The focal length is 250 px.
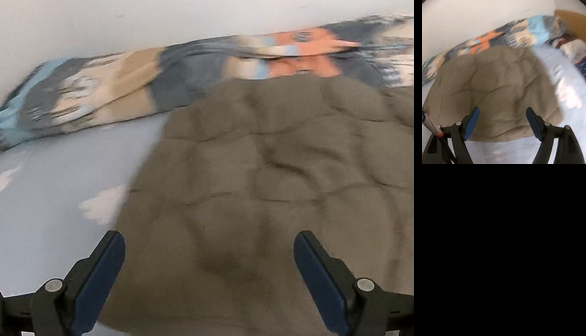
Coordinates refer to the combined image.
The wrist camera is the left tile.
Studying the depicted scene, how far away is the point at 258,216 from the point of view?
0.17 m

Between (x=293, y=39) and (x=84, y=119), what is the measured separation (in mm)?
574

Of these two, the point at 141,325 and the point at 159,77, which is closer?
the point at 141,325

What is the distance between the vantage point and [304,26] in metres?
0.81

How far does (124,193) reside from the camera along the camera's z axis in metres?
0.37

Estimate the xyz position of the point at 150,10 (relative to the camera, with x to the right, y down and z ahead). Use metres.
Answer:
(-0.228, -0.628, 0.833)

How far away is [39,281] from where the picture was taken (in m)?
0.25

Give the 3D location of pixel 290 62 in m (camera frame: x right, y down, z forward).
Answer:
(0.189, -0.241, 0.507)

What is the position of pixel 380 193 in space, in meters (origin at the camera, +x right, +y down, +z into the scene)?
(0.127, 0.019, 0.149)

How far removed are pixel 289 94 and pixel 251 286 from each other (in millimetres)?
198

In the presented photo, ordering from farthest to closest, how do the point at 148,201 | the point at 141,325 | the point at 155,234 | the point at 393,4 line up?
the point at 393,4 > the point at 148,201 > the point at 155,234 > the point at 141,325

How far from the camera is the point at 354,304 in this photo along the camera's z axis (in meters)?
0.06

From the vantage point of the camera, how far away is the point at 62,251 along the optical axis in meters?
0.28

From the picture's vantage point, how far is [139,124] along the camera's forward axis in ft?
1.83

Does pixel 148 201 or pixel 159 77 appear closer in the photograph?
pixel 148 201

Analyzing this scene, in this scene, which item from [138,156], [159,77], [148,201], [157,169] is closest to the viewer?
[148,201]

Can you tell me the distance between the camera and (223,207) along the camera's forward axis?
0.18 metres

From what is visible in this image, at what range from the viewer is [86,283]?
0.07 m

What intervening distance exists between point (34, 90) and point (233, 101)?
0.67 metres

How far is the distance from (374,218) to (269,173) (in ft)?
0.30

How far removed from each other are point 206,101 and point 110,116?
14.23 inches

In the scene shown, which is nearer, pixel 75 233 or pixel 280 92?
pixel 280 92

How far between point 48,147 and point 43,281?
16.68 inches
